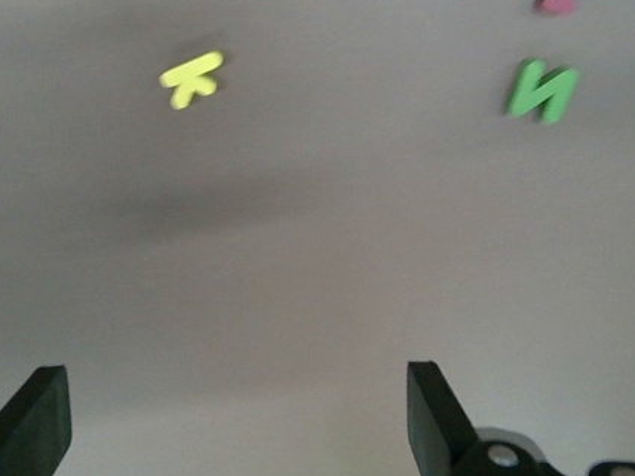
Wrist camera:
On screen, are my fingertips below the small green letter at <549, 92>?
yes
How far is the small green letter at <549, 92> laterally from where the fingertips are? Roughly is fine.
16 cm to the right
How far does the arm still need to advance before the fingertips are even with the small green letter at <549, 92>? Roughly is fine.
16 cm
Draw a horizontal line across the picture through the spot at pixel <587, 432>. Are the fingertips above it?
yes
